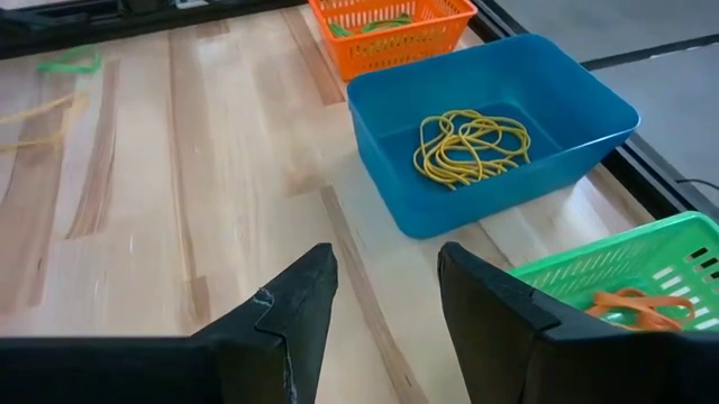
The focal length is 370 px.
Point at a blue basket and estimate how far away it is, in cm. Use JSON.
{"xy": [494, 124], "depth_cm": 33.2}
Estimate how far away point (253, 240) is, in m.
0.275
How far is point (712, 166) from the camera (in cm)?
140.3
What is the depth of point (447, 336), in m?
0.233
